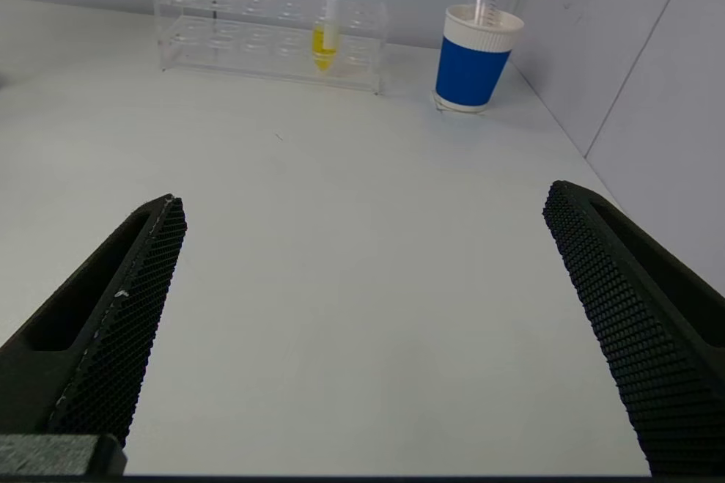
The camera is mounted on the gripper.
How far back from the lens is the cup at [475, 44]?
About 45.6 cm.
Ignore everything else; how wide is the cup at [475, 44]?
Around 6.3 cm, I'd say.
